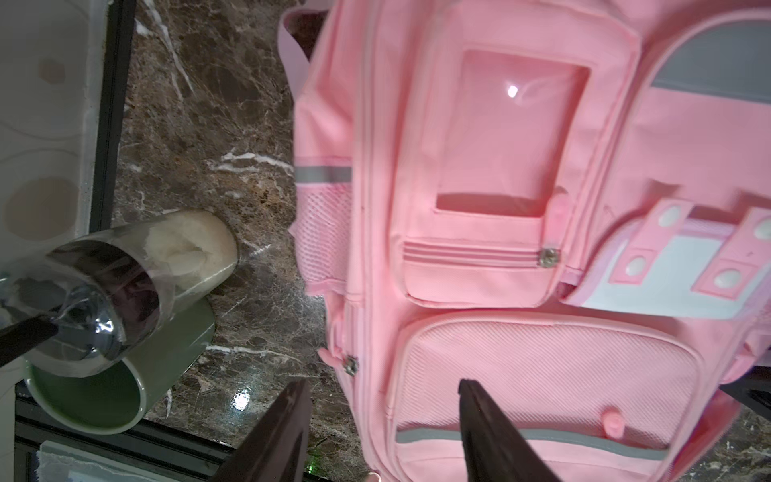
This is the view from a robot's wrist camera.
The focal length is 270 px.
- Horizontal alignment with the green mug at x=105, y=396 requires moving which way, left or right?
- Looks like left.
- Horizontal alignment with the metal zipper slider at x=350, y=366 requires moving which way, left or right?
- Looks like left.
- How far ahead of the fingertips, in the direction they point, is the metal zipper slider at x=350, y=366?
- The metal zipper slider at x=350, y=366 is 6.4 centimeters ahead.
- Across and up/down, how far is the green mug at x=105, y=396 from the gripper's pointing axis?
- The in-plane displacement from the gripper axis to the green mug at x=105, y=396 amounts to 20.8 centimeters to the left and 10.0 centimeters down.
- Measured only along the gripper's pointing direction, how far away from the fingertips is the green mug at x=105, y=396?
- I'd say 6.7 centimeters.
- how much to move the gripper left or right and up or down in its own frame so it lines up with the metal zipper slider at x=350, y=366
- The gripper should go 2.2 centimeters to the left and 6.5 centimeters down.
